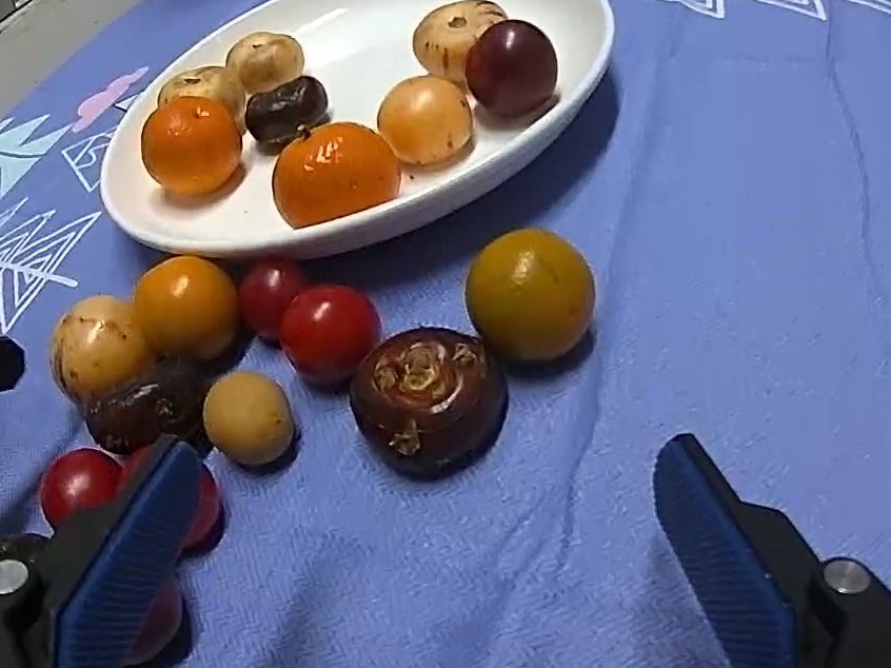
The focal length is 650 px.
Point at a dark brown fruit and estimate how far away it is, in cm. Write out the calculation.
Location: (426, 395)
Edge pixels: (369, 442), (489, 355)
Size in the image = √((489 − 369)² + (442 − 355)²) = 148 px
Real size ≈ 4.0 cm
Depth = focal length × real size / size in the image = 650 × 4.0 / 148 = 17.6 cm
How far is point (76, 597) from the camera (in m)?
0.068
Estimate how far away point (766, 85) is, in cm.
25.5
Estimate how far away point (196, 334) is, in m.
0.207
